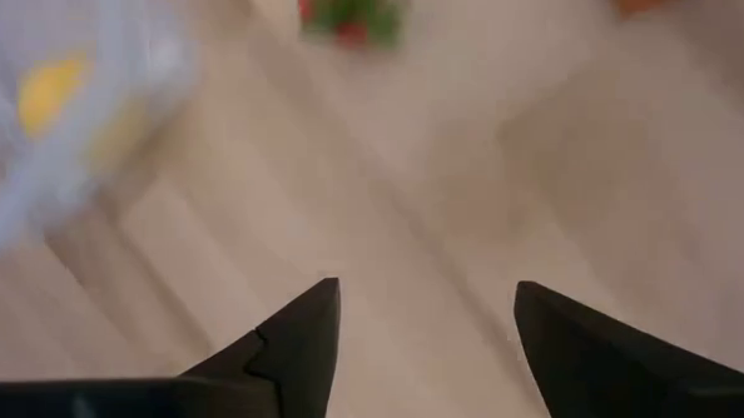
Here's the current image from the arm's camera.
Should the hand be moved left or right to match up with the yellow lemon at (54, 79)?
left
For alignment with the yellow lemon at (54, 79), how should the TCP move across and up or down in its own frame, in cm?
15.1 left, then 5.5 up
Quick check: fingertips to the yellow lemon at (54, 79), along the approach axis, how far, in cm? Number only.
8.7
